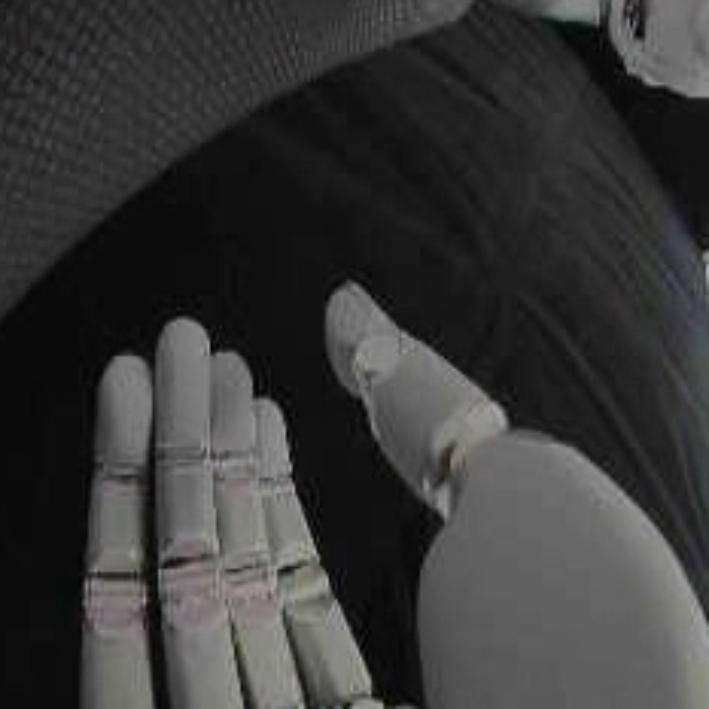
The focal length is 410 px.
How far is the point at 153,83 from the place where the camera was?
197 millimetres

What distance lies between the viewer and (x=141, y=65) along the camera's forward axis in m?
0.181

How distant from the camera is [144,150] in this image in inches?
8.83

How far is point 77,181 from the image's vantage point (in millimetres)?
186

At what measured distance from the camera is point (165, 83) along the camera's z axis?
205 millimetres

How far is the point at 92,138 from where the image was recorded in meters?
0.180

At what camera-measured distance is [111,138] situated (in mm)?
192

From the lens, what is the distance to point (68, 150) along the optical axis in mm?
169
